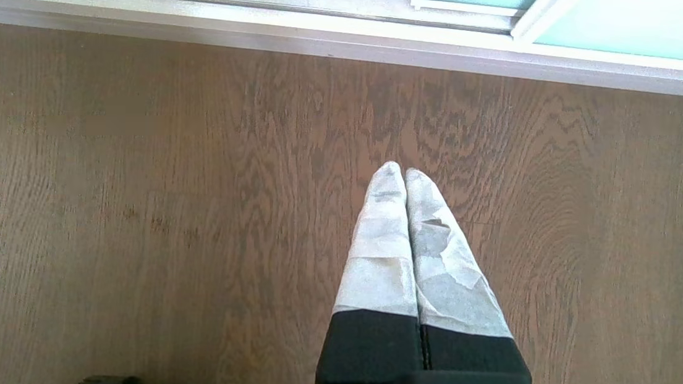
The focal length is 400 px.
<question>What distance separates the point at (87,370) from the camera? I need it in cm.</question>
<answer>~60 cm</answer>
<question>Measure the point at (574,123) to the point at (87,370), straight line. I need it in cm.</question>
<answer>~81 cm</answer>
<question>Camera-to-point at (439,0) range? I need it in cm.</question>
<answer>~49 cm</answer>
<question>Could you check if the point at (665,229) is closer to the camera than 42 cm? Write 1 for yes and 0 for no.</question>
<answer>0</answer>
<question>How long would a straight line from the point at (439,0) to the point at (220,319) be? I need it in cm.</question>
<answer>~53 cm</answer>
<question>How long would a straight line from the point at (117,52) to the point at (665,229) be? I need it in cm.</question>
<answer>~87 cm</answer>
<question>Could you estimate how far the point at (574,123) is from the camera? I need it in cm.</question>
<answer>~58 cm</answer>
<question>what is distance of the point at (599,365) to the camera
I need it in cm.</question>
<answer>~58 cm</answer>
